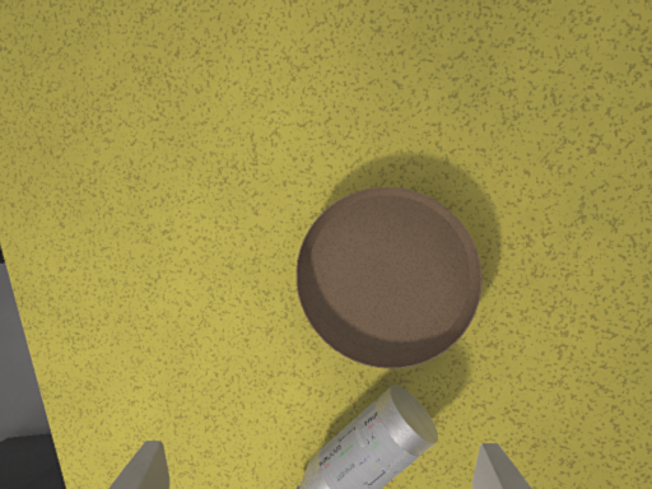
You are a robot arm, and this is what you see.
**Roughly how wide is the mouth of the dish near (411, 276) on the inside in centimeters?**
13.1 centimeters.

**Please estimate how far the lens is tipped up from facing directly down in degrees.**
14 deg.

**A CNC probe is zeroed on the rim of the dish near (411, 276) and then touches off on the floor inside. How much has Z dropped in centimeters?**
1.6 centimeters.

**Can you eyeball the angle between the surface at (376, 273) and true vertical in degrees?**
90 deg.

